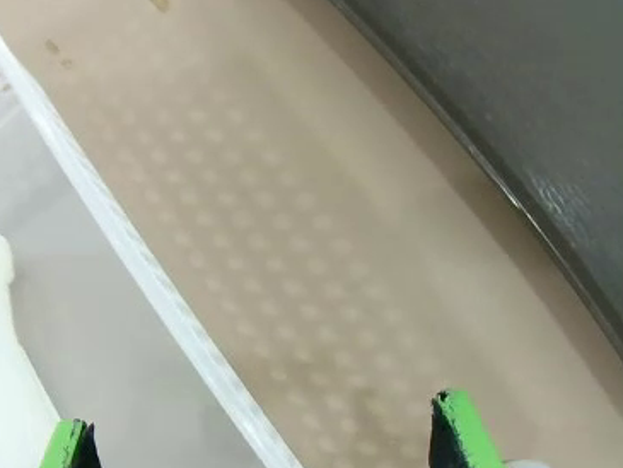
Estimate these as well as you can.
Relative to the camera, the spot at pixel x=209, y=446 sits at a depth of 25.1cm.
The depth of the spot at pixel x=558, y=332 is 25.2cm.
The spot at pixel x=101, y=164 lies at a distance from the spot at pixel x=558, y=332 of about 21.7cm.
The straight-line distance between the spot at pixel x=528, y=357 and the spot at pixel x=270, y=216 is 12.7cm.
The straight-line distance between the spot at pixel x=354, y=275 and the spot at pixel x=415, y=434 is 7.2cm.
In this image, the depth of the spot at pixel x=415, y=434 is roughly 24.8cm.
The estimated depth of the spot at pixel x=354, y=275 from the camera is 25.9cm.
